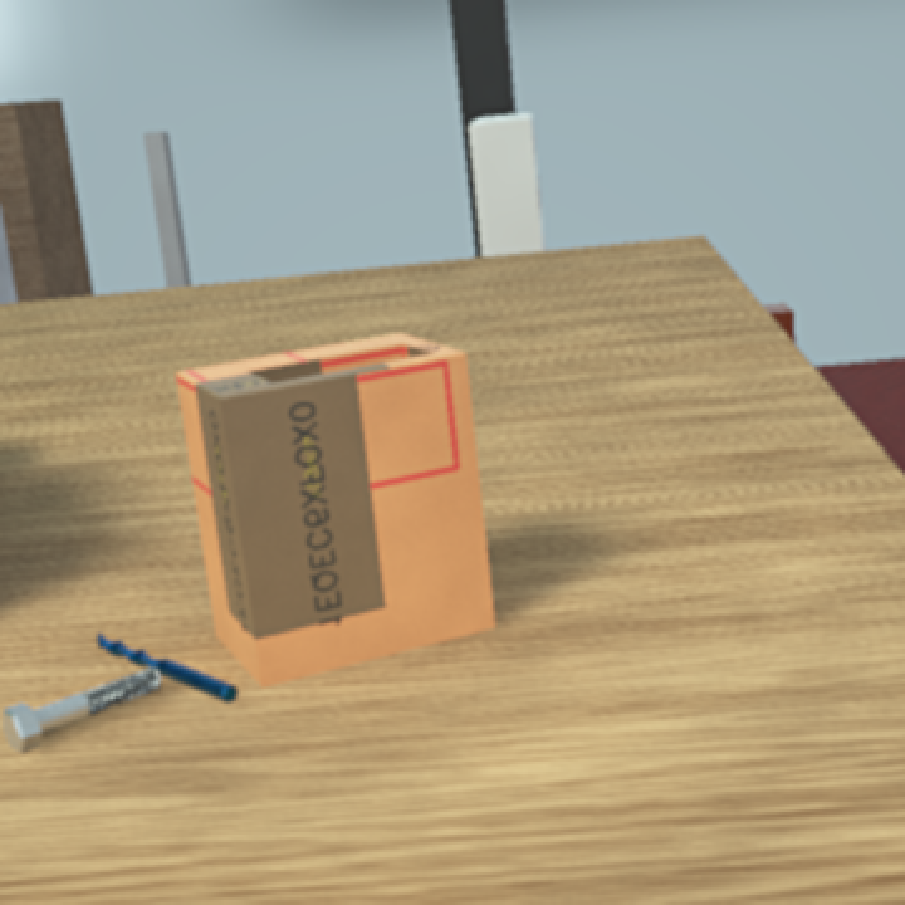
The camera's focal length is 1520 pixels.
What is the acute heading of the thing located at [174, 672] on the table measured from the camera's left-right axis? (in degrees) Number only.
48
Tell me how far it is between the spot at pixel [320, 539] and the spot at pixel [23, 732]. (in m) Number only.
0.079
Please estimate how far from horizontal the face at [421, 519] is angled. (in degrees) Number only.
90
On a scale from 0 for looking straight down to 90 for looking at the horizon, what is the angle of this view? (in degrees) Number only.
76
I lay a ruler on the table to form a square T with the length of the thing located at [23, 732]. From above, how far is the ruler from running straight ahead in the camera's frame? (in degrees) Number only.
41
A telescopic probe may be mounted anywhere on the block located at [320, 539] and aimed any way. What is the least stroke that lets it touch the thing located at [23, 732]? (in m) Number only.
0.022
